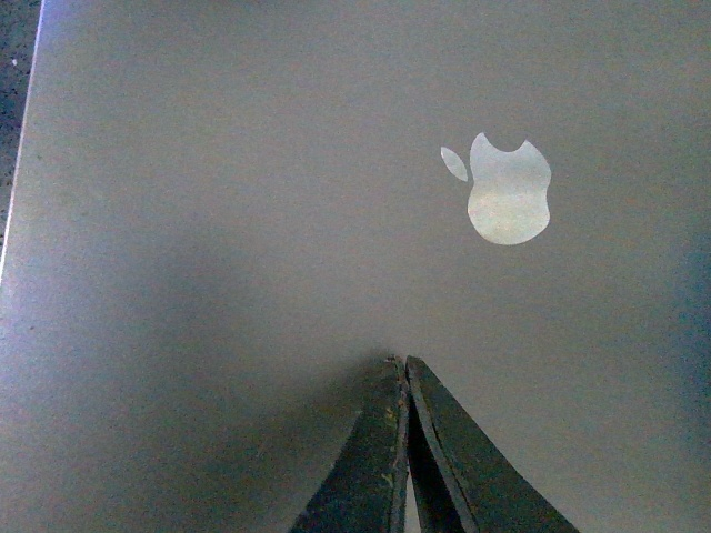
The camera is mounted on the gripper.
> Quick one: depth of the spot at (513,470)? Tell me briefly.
Around 6.6 cm.
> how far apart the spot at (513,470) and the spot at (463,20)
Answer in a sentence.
My estimate is 10.7 cm.
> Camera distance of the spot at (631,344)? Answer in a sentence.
Its depth is about 11.5 cm.
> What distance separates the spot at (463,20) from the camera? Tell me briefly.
Around 11.4 cm.
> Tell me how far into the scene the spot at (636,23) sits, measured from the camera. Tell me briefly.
Looks like 12.4 cm.
